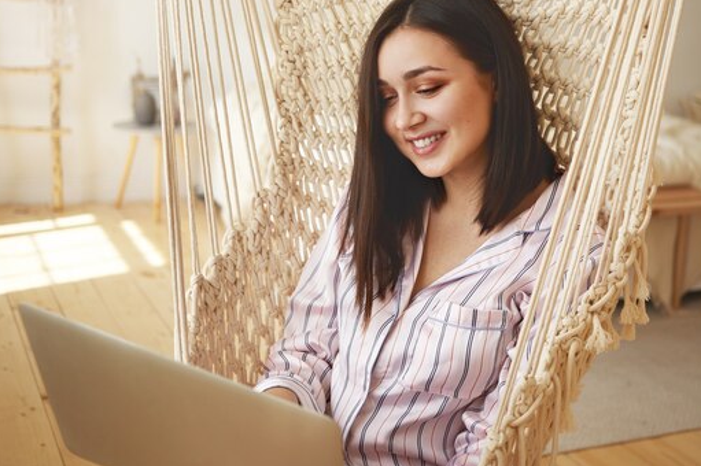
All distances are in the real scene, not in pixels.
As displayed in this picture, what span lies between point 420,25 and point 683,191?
2142mm

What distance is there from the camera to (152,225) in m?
4.15

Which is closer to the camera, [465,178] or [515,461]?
[515,461]

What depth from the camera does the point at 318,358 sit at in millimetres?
1396

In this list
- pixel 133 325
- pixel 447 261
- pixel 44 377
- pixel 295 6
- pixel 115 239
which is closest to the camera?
pixel 44 377

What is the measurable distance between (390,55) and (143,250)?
2648mm

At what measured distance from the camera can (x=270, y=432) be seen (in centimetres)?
88

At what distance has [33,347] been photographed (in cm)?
95

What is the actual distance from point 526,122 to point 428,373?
367mm

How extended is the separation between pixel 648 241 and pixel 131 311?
5.64ft

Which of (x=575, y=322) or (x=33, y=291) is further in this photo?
(x=33, y=291)

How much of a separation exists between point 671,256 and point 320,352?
6.82ft

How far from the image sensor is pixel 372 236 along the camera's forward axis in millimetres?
1338

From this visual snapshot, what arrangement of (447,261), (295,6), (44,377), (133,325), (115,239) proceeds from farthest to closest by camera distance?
(115,239) > (133,325) > (295,6) > (447,261) > (44,377)

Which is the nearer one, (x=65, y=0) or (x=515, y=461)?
(x=515, y=461)

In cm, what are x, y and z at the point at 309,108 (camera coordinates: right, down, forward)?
(-7, -21, 162)

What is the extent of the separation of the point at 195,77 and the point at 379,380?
1.75 ft

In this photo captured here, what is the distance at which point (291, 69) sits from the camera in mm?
1623

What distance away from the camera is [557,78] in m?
1.36

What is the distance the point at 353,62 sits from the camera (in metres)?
1.56

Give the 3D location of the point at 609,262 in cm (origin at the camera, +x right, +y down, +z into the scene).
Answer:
(32, 4, 114)

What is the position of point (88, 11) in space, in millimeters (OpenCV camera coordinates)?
(-1206, -1021, 4341)

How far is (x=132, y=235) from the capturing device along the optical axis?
3.99m
